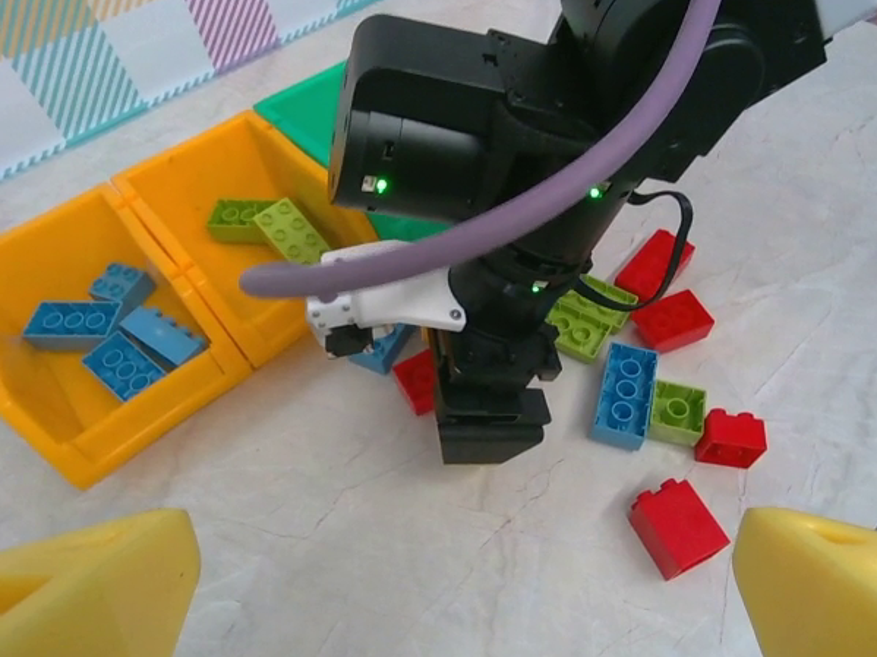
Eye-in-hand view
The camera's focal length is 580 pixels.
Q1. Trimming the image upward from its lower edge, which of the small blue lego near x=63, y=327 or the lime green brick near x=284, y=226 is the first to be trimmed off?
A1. The small blue lego

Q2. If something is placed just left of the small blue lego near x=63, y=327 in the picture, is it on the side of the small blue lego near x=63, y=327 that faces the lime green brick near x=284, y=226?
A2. No

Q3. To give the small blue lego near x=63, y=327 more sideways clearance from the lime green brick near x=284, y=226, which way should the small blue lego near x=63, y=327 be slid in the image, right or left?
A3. Left

